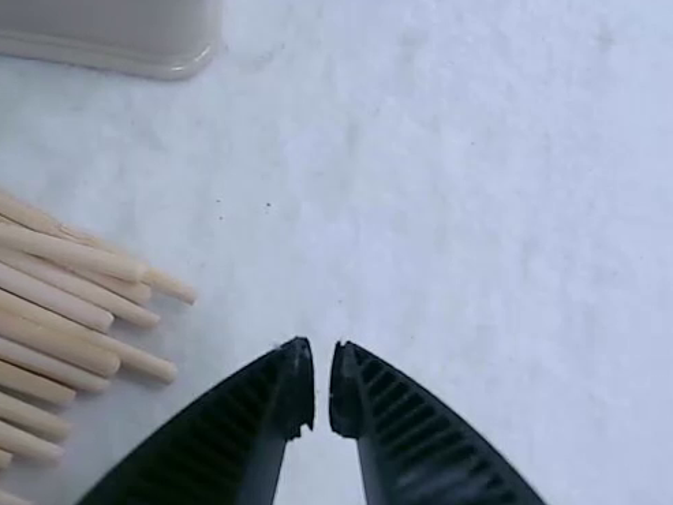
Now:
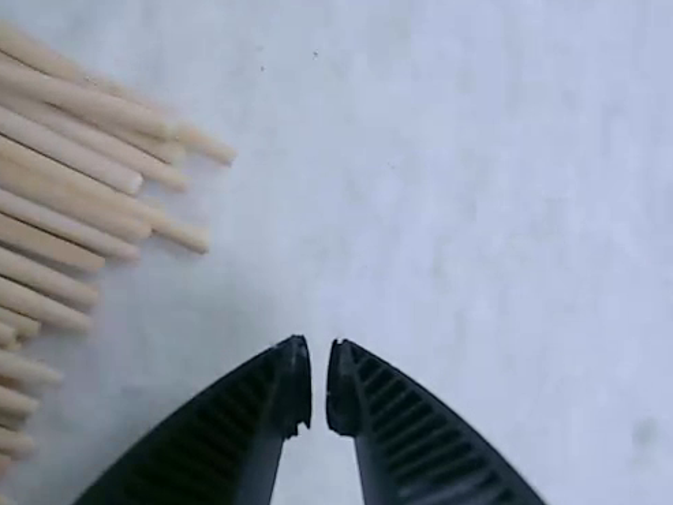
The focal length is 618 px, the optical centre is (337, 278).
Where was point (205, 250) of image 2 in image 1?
[170, 380]
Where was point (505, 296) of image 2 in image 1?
hidden
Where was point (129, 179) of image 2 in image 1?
[100, 318]
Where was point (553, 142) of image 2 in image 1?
[477, 272]
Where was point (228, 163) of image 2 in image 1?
[191, 301]
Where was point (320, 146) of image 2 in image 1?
[273, 282]
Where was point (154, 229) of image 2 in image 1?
[123, 363]
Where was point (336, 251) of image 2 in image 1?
hidden
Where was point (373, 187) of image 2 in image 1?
[321, 316]
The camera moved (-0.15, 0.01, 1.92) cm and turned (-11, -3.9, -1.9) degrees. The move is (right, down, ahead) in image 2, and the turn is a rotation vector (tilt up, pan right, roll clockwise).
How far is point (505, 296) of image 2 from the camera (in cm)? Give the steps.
Same point in image 1: hidden, so can't triangulate
Depth ≈ 16.9 cm
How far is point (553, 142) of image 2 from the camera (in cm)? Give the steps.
Same point in image 1: (477, 272)
Lens distortion: small
With the camera's turn undone = (477, 272) rotated by (11, 3.9, 1.9) degrees = (528, 156)
Parallax in x = 528 - 553 = -25 px
Pixels from centre = 528 - 337 = 191 px
Depth = (focal length × move right - pixels from centre × move ahead) / parallax = (618 × (-0.15) - 191 × 1.92) / (-25) = (-92.7 - 366.72) / (-25) = -459.42 / (-25) = 18.4 cm
